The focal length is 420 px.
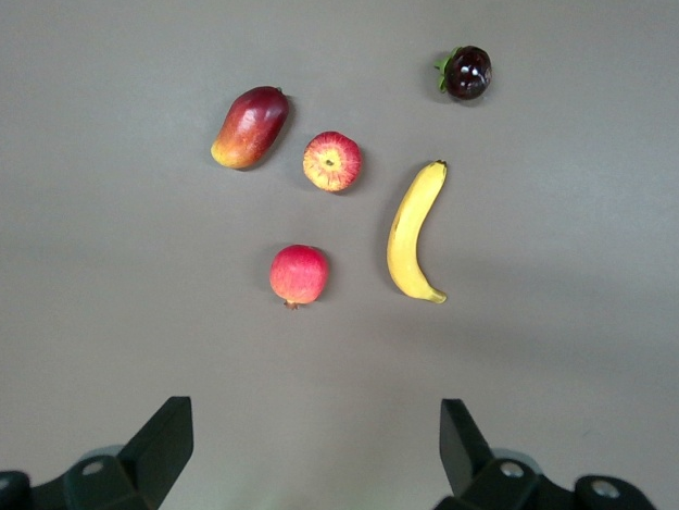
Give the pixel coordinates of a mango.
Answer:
(249,126)

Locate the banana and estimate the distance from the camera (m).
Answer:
(414, 228), 0.552 m

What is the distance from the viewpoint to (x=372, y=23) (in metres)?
0.549

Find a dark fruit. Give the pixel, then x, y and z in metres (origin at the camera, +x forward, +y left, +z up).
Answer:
[467,73], at (0.502, -0.153, 0.217)

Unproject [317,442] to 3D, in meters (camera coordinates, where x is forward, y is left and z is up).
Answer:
(0.644, 0.034, -0.288)

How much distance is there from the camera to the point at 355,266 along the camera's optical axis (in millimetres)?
599

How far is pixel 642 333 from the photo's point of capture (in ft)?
1.910

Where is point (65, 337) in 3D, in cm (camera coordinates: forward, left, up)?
(64.6, 42.3, -12.8)

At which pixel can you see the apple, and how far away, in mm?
[332,161], 518 mm

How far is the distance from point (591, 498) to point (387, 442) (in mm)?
591

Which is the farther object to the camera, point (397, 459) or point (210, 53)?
point (397, 459)

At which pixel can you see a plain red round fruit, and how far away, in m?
(298, 275), 0.539 m

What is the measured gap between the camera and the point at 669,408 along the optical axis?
1.954ft

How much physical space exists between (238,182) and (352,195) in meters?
0.161

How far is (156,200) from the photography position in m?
0.605

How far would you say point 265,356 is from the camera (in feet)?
2.063

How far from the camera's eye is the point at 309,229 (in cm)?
59.6

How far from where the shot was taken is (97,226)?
2.022 ft

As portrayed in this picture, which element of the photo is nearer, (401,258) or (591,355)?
(401,258)

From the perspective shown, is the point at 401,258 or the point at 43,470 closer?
the point at 401,258

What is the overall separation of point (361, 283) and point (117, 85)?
436mm

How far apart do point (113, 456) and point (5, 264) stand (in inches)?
26.95
